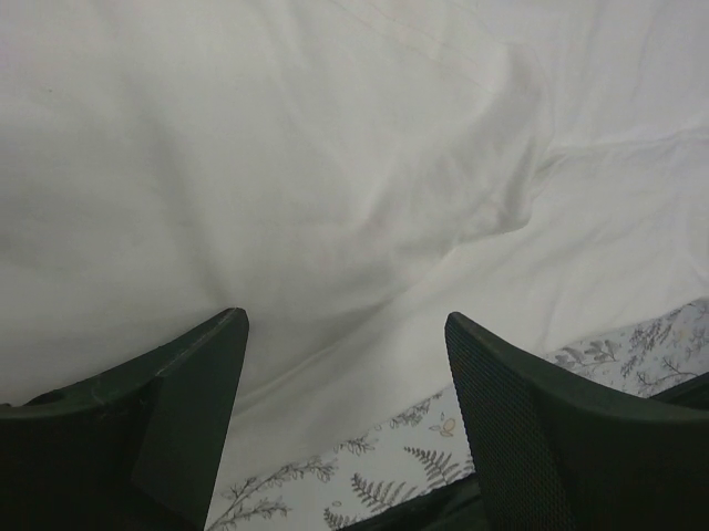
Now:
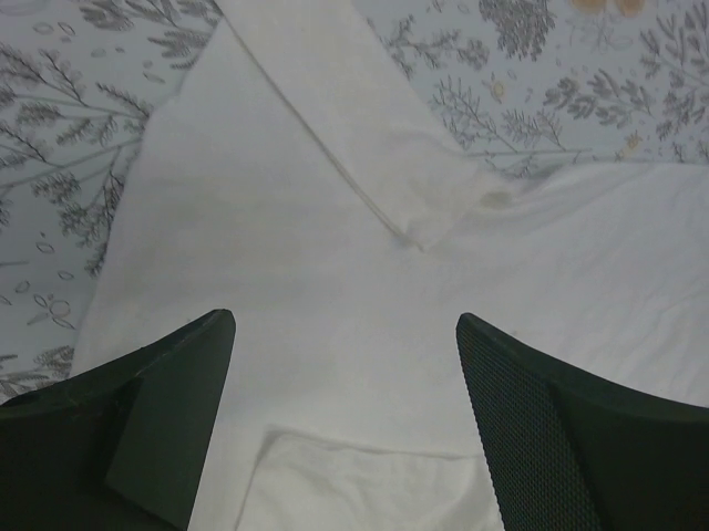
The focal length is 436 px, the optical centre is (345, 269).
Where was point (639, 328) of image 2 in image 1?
out of view
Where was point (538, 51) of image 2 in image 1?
out of view
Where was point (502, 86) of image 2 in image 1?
out of view
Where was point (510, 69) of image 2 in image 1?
out of view
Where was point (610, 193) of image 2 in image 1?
out of view
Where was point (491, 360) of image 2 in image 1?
on the gripper
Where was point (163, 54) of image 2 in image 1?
out of view
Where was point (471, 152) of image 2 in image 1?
out of view
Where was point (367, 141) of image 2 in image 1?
out of view
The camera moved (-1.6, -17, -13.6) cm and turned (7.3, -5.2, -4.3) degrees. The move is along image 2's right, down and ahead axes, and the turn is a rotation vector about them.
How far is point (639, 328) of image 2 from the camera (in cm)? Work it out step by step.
Same point in image 1: out of view, so can't triangulate
Estimated depth ~ 36.3 cm
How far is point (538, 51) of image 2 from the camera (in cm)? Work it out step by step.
Same point in image 1: out of view, so can't triangulate
Estimated depth ~ 27.8 cm
